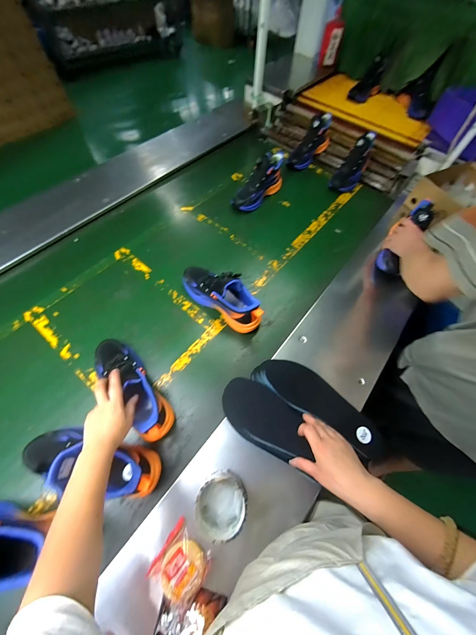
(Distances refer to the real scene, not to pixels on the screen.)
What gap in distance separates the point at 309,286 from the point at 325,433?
550 mm

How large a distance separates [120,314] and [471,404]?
0.873m

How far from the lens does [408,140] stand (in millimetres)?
1194

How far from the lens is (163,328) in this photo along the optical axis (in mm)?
672

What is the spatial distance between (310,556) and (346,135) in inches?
63.71

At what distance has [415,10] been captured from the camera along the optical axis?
1.251 meters

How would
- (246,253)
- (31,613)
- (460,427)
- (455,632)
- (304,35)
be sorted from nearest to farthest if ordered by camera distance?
(455,632) → (31,613) → (460,427) → (246,253) → (304,35)

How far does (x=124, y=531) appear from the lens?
45.5cm

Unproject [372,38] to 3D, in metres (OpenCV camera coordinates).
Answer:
(0.801, -1.661, 1.410)

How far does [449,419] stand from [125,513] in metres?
0.741

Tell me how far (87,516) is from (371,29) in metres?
2.431

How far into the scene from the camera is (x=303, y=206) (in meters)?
1.035

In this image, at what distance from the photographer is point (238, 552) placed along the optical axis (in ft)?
1.486

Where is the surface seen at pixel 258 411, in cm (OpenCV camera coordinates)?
(4.0, 18.2, 45.8)

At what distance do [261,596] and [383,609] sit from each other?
10.4 centimetres

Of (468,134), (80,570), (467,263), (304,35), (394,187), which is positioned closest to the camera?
(80,570)

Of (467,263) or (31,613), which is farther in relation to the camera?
(467,263)

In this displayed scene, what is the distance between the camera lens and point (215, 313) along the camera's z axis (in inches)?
27.49

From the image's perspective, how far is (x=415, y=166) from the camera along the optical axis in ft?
3.687

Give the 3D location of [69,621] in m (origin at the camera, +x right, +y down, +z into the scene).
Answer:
(-0.152, 0.274, 0.214)

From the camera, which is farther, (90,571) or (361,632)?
(90,571)

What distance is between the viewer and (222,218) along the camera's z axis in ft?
2.958
